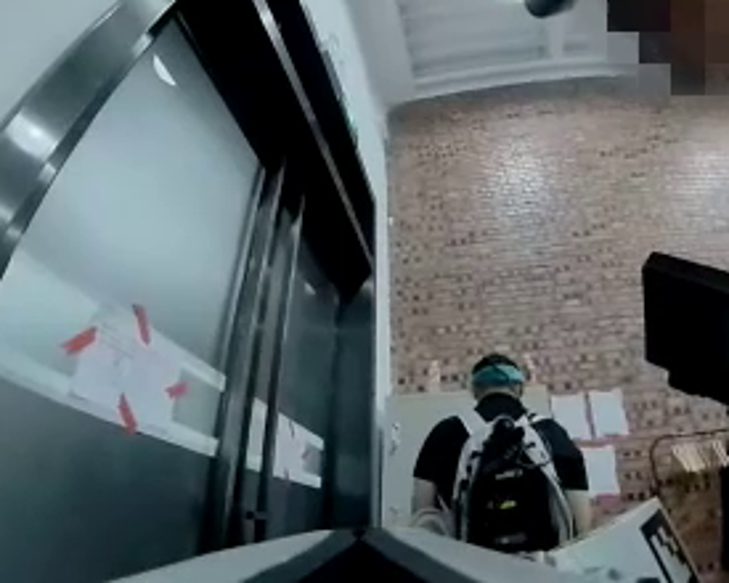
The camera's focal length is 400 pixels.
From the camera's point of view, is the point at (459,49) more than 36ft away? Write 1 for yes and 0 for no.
0
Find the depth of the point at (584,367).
Estimated at 8.0ft.
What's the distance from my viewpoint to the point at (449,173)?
I'd estimate 12.4ft.
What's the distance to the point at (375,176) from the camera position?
Its depth is about 11.7ft.
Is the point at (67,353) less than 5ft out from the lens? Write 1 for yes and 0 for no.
1
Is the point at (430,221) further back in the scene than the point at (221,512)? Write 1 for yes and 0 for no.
1
